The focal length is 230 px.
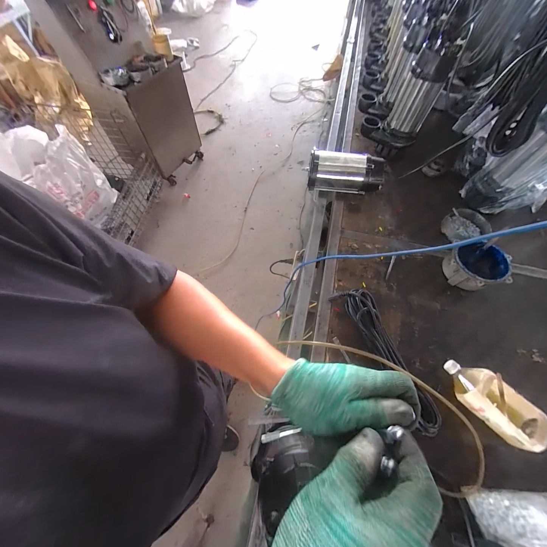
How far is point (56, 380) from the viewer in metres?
0.160

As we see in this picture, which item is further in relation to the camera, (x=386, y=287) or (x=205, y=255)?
(x=205, y=255)

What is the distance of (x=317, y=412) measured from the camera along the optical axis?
0.217m

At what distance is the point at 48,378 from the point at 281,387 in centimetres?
18.5

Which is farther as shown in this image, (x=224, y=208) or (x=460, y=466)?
(x=224, y=208)

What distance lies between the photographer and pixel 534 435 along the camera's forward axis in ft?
1.633

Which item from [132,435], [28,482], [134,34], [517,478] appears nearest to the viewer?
[28,482]

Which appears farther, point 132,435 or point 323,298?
point 323,298

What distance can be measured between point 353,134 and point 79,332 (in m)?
1.217

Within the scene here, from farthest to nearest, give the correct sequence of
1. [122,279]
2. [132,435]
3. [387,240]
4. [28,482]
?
[387,240], [122,279], [132,435], [28,482]

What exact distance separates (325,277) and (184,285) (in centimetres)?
48.6

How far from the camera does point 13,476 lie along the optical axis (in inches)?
5.19

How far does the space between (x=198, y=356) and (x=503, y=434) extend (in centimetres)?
70.8

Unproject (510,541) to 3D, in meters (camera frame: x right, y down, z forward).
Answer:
(0.455, 0.513, 0.446)

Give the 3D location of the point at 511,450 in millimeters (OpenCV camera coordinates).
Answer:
(559, 415, 546)

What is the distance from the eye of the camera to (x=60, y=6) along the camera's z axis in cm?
121.4

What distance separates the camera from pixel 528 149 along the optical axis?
27.46 inches

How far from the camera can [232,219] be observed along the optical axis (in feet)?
6.206

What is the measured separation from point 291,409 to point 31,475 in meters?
0.186

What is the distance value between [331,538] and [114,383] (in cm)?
19.3

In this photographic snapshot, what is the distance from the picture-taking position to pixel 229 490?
1.104m

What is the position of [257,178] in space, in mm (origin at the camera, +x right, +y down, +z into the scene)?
(-145, -859, 2101)

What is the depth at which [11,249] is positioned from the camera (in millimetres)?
163
